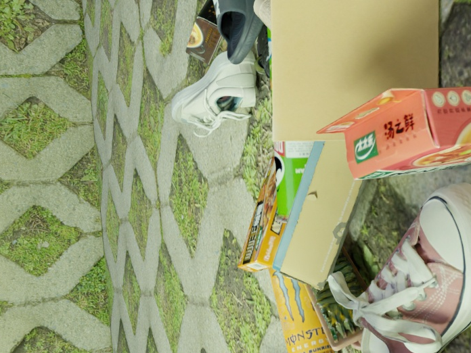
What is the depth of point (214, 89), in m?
0.93
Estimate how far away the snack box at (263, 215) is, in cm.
78.2
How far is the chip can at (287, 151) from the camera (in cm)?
71.5
